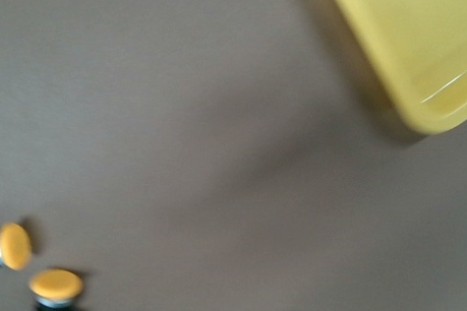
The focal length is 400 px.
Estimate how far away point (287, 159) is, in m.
0.35
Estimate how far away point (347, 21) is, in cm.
33.1
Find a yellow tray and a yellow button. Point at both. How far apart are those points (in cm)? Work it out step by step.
Yellow tray: at (447, 16), depth ≈ 34.0 cm
Yellow button: at (55, 285), depth ≈ 33.7 cm
Gap in the image plane ≈ 41.1 cm
Depth gap = 34.0 - 33.7 = 0.3 cm
Distance = √(gap in the image plane² + depth gap²) = √(41.1² + 0.3²) = 41.1 cm
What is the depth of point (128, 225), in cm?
35.5
